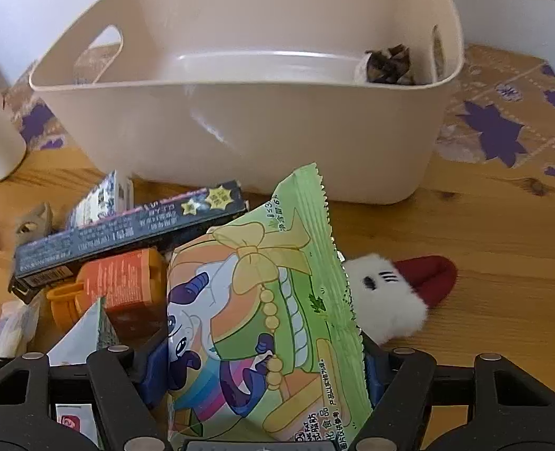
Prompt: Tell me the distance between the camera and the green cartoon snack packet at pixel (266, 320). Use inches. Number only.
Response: 4.1

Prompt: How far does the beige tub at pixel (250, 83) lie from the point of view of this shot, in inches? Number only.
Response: 7.5

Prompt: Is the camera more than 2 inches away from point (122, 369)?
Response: yes

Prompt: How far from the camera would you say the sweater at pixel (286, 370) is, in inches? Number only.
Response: can't see any sweater

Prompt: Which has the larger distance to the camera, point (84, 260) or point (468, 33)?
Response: point (468, 33)

